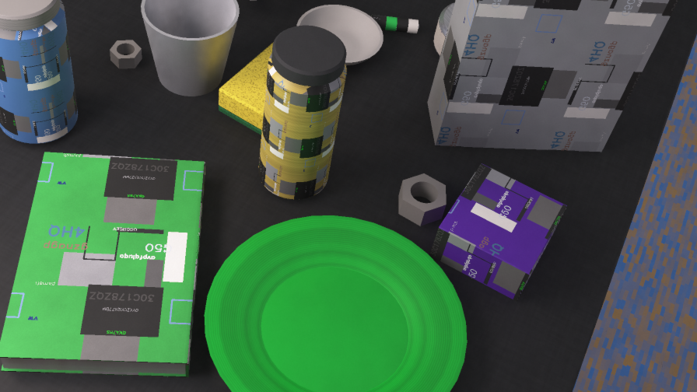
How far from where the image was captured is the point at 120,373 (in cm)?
68.4

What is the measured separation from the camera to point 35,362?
2.196 feet

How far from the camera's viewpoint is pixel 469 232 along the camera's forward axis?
76.2cm

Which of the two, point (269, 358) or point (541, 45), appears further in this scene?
point (541, 45)

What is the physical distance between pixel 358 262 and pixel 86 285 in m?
0.218

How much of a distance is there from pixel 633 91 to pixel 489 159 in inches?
7.95

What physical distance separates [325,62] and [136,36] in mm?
294

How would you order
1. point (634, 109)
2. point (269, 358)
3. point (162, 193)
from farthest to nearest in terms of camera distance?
point (634, 109), point (162, 193), point (269, 358)

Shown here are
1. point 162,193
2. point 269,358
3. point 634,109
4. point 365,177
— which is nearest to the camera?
point 269,358

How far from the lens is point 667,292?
6.605ft

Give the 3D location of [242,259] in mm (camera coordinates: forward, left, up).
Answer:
(746, 86, -51)

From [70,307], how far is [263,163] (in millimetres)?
203

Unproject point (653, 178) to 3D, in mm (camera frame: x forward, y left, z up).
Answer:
(2231, -734, 42)

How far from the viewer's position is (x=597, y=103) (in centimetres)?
84.8

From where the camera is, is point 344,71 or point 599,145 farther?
point 599,145

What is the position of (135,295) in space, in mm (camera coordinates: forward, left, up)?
(705, 162, -76)

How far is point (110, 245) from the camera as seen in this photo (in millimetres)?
731

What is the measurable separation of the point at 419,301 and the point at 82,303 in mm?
263

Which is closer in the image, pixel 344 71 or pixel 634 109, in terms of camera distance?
pixel 344 71

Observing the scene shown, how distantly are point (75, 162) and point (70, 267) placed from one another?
0.109 metres

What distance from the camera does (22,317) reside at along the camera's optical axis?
68.0 centimetres

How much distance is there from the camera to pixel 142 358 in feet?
2.205

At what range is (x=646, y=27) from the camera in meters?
0.781
